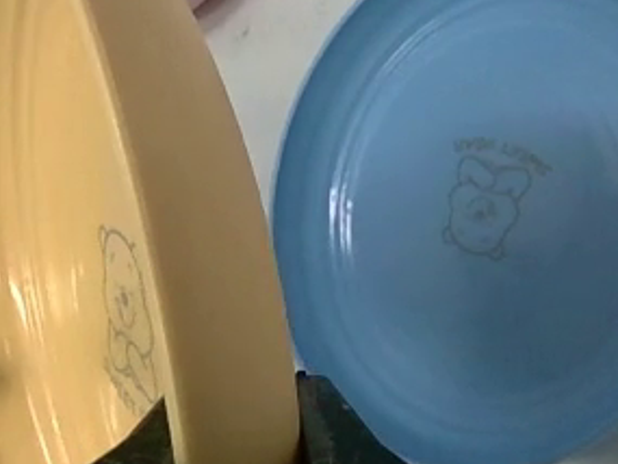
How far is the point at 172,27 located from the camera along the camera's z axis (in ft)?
0.374

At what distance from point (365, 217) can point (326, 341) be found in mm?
58

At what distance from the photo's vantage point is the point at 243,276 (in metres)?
0.105

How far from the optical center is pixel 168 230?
97 millimetres

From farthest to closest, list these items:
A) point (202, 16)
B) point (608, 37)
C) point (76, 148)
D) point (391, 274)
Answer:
point (202, 16)
point (391, 274)
point (608, 37)
point (76, 148)

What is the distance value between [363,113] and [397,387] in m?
0.121

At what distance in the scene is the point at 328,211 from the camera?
393mm

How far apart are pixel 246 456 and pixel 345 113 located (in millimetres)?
304

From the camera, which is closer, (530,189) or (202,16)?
(530,189)

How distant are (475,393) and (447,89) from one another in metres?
0.121

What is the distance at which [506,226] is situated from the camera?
0.323 m

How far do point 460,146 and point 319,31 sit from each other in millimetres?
108

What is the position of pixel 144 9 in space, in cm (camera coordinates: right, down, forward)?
(-2.2, -2.9, 11.2)

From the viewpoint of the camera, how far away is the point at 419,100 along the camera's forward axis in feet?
1.186

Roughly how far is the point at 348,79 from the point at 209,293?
302mm

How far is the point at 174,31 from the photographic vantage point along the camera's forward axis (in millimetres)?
114

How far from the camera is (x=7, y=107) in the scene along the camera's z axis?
233mm

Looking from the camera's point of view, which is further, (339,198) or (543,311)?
(339,198)

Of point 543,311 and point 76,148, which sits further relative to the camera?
point 543,311

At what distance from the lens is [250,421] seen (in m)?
0.101

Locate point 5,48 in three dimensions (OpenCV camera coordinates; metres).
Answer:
(-0.080, -0.048, 0.222)

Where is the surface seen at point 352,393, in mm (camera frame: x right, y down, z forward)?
(18, 70, 367)

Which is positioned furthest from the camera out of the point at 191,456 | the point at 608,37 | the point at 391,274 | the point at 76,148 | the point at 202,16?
the point at 202,16
